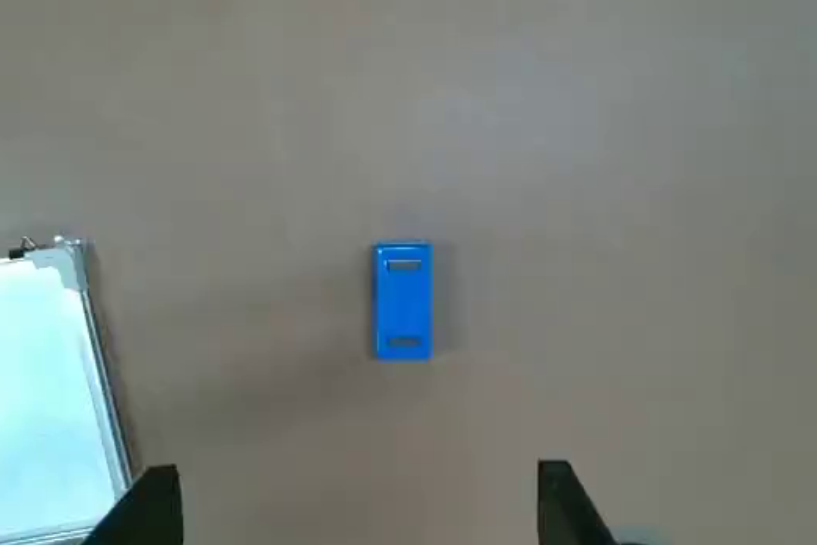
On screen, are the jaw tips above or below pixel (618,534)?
above
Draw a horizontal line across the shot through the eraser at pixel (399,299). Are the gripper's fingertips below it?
yes
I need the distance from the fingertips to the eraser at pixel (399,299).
40.3 cm
